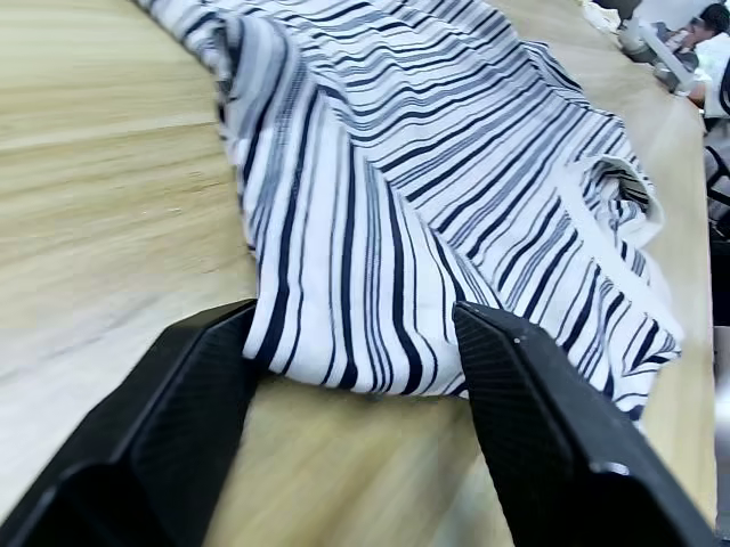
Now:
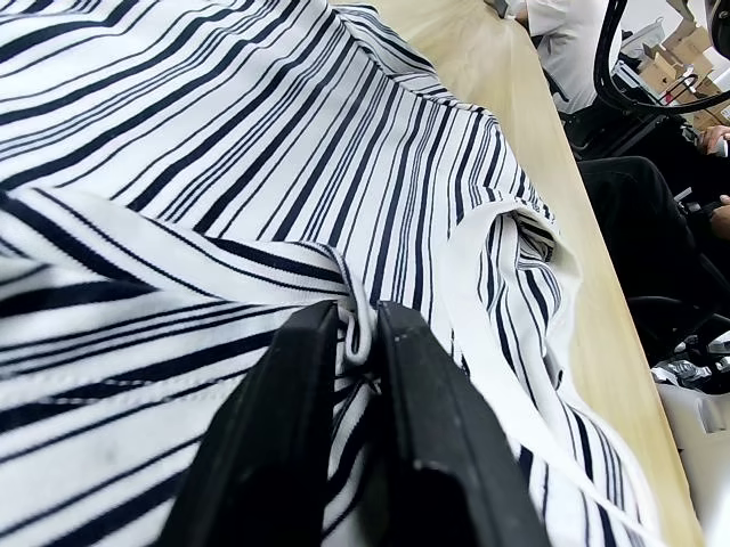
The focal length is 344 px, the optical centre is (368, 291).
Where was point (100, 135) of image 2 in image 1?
[420, 56]
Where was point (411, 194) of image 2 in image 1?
[555, 134]
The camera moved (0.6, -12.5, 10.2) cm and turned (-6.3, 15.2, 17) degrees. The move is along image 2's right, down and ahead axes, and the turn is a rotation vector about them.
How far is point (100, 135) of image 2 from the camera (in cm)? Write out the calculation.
In image 1: (420, 56)
Lens distortion: small
With the camera's turn undone = (420, 56) rotated by (6.3, -15.2, -17) degrees = (245, -2)
Shift in x = 245 − 100 = 145 px
Pixels from centre = 245 − 368 = -123 px
Depth = (focal length × move right − pixels from centre × move ahead) / shift = (344 × 0.6 − (-123) × 10.2) / 145 = (206.4 − (-1254.6)) / 145 = 1461 / 145 = 10.1 cm
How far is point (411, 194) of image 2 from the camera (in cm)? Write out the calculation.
In image 1: (555, 134)
Lens distortion: small
With the camera's turn undone = (555, 134) rotated by (6.3, -15.2, -17) degrees = (402, 67)
Shift in y = 67 − 194 = -127 px
Pixels from centre = 67 − 291 = -224 px
Depth = (focal length × move down − pixels from centre × move ahead) / shift = (344 × (-12.5) − (-224) × 10.2) / (-127) = (-4300 − (-2284.8)) / (-127) = -2015.2 / (-127) = 15.9 cm
